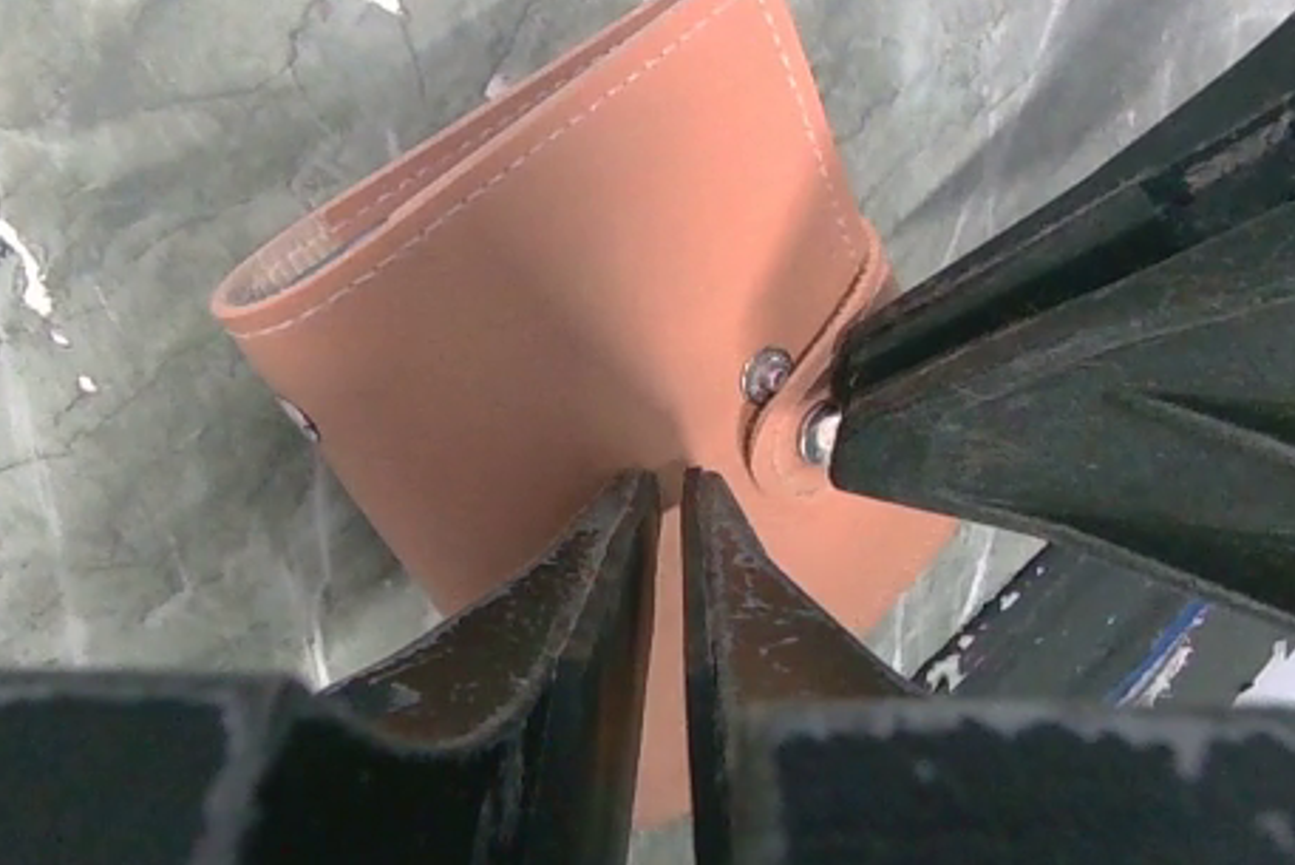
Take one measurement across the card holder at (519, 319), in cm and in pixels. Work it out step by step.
Real size ≈ 7.7 cm
Edges: (413, 574), (868, 230)
Size in the image = sqrt((868 - 413)^2 + (574 - 230)^2) = 570 px
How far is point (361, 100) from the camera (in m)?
0.129
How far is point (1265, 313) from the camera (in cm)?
11.9
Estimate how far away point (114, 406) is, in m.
0.122
